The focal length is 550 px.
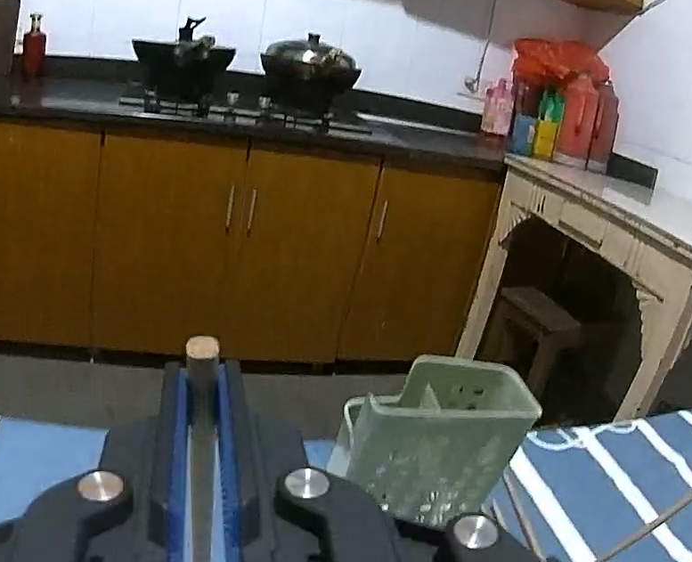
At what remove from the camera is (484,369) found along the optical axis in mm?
414

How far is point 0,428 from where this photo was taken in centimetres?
39.3

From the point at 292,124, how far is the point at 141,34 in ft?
2.331

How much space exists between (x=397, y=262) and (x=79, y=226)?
0.940 metres

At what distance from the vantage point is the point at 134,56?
1679 mm

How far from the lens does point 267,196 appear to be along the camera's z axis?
4.805 feet

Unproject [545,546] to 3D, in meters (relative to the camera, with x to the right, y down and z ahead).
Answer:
(0.199, 0.241, 0.443)

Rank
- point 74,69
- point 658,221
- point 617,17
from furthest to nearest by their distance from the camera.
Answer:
point 617,17 → point 74,69 → point 658,221

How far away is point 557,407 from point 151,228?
143.8cm

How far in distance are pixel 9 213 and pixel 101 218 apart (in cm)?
26.1

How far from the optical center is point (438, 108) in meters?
2.112

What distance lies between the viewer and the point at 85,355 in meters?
1.540

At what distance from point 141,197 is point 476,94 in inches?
57.78

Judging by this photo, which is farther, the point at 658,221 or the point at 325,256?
the point at 325,256

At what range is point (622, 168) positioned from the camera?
2.048 meters

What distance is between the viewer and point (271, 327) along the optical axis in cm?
165.6

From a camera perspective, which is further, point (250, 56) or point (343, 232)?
point (250, 56)

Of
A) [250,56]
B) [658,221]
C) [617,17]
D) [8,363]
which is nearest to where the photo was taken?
[658,221]

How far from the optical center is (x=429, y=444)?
1.179 feet

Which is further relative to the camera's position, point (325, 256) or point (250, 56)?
point (250, 56)

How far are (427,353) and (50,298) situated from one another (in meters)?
1.244

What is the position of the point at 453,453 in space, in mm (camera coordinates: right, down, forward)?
(80, 120, 369)

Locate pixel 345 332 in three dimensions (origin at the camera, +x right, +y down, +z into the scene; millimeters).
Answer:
(0, 164, 1748)
